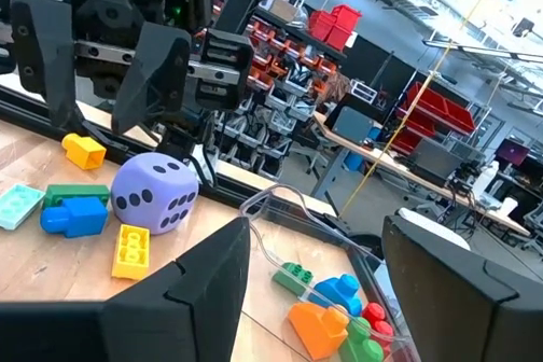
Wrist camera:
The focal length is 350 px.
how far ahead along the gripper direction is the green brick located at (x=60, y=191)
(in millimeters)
255 millimeters.
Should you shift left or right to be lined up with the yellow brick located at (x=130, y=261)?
Left.
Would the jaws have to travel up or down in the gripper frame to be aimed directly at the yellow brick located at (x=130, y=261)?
Down.
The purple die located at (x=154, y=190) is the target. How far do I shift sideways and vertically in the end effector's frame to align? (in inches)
Left by 6.4 inches, down by 4.4 inches.
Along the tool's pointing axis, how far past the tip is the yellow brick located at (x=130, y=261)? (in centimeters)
20.6 centimeters.
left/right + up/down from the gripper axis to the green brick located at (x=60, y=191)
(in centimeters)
Left by 25.9 centimeters, down by 10.2 centimeters.
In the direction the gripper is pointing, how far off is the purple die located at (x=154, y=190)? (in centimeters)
28.2 centimeters.
